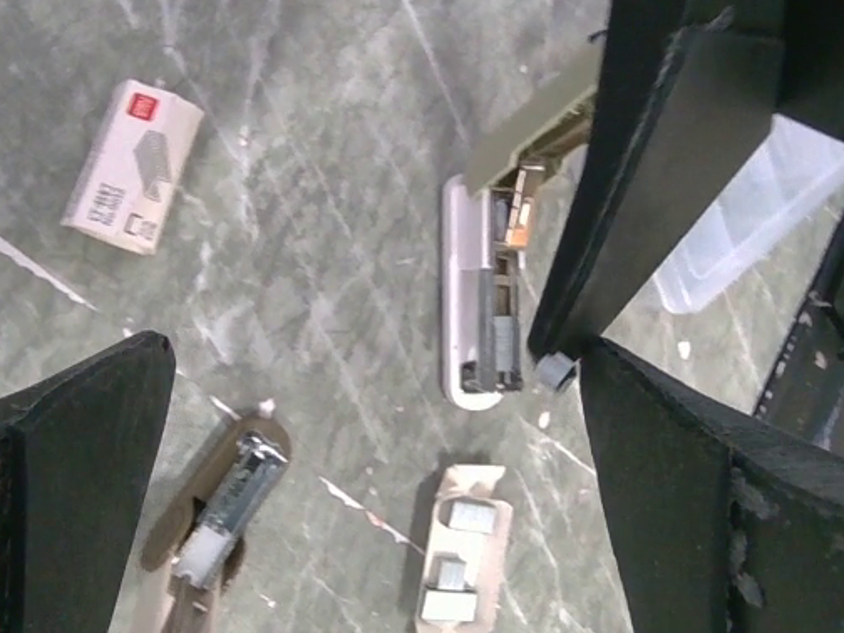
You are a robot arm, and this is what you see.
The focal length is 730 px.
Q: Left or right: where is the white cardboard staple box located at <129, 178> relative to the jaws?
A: left
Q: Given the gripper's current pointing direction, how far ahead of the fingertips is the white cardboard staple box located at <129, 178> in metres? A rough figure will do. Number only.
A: 0.09
